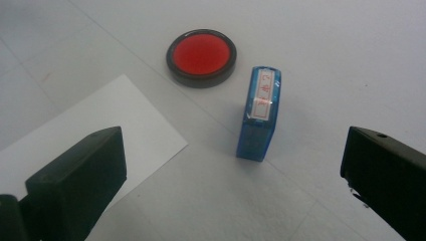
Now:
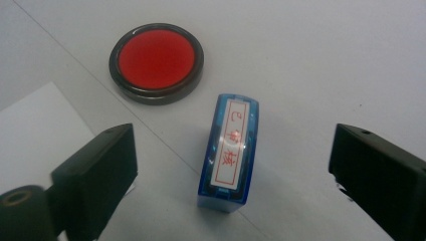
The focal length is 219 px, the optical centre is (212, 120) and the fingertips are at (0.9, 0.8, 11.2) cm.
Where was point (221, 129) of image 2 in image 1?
[256, 87]
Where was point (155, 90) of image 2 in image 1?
[201, 75]
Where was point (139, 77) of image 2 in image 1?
[188, 66]
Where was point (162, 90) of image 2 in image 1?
[206, 76]
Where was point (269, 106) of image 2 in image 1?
[289, 88]
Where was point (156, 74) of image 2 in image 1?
[201, 65]
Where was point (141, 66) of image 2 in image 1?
[190, 59]
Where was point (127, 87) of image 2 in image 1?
[180, 74]
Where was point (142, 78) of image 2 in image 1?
[191, 67]
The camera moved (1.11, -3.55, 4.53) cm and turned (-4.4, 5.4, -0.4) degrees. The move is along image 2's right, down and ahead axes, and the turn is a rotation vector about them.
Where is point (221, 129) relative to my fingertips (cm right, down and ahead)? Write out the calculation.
In image 1: (256, 87)
Lens distortion: small
Corrected for the turn = (256, 87) rotated by (4.4, -5.4, 0.4) degrees = (236, 70)
Parallax in y = 70 - 129 = -59 px
Pixels from centre = 70 - 120 = -50 px
Depth = (focal length × move down - pixels from centre × move ahead) / parallax = (219 × (-3.55) - (-50) × 4.53) / (-59) = (-777.45 - (-226.5)) / (-59) = -550.95 / (-59) = 9.3 cm
Right of the camera = (x - centre x) × depth / focal length = (221 - 212) × 9.3 / 219 = 0.4 cm
Down from the camera = (y - centre y) × depth / focal length = (129 - 120) × 9.3 / 219 = 0.4 cm
From the fingertips = (right, down, depth) - fingertips = (0.4, 0.4, 9.3) - (0.9, 0.8, 11.2) = (-0.5, -0.4, -1.9) cm
Would the fingertips close on that exact spot? yes
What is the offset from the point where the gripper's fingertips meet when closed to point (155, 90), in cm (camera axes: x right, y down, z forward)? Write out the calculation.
In image 1: (201, 75)
Lens distortion: small
Corrected for the turn = (201, 75) rotated by (4.4, -5.4, 0.4) degrees = (180, 56)
Parallax in y = 56 - 90 = -34 px
Pixels from centre = 56 - 120 = -64 px
Depth = (focal length × move down - pixels from centre × move ahead) / parallax = (219 × (-3.55) - (-64) × 4.53) / (-34) = (-777.45 - (-289.92)) / (-34) = -487.53 / (-34) = 14.3 cm
Right of the camera = (x - centre x) × depth / focal length = (155 - 212) × 14.3 / 219 = -3.7 cm
Down from the camera = (y - centre y) × depth / focal length = (90 - 120) × 14.3 / 219 = -2.0 cm
From the fingertips = (right, down, depth) - fingertips = (-3.7, -2.0, 14.3) - (0.9, 0.8, 11.2) = (-4.6, -2.8, 3.1) cm
Would the fingertips close on that exact spot? no
